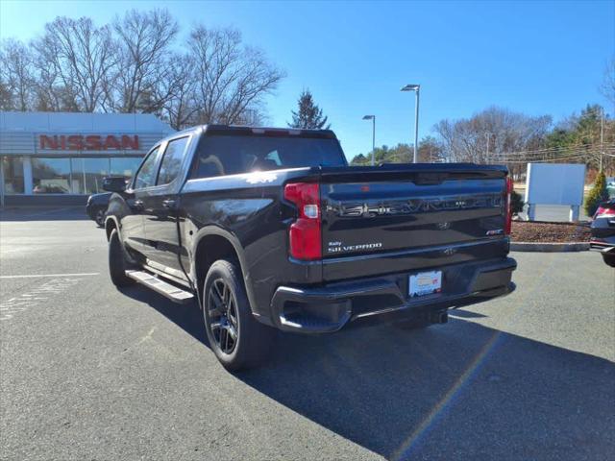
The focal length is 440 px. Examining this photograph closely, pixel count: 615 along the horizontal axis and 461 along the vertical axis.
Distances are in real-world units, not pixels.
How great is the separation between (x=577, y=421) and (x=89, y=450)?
3.02 meters

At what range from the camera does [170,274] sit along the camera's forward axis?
4688 millimetres

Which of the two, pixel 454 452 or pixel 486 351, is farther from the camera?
pixel 486 351

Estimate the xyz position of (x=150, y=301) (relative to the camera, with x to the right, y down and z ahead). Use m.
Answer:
(-2.08, 0.94, 5.79)

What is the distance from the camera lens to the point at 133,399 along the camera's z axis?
10.3ft

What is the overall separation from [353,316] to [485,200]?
158cm

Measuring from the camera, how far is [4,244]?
37.4 feet

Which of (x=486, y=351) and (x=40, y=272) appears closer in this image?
(x=486, y=351)

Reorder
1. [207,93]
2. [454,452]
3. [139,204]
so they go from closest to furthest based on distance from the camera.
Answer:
[454,452] < [139,204] < [207,93]

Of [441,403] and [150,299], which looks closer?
[441,403]

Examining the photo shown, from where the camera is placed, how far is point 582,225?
11805mm

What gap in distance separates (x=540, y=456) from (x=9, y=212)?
2707cm

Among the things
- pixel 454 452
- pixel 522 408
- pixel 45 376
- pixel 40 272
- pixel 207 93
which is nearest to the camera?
pixel 454 452

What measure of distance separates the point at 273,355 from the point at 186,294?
1.03m

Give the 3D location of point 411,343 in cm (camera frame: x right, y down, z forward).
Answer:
(100, 108, 420)

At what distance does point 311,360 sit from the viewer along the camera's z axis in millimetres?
3820

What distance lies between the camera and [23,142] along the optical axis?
81.0ft

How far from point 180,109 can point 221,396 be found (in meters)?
50.4

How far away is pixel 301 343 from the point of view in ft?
14.0

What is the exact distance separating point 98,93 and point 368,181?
53858mm

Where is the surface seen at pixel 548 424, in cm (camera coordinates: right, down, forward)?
(154, 124, 279)

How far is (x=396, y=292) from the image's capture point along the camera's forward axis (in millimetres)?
2955

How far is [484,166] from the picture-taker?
3529 millimetres
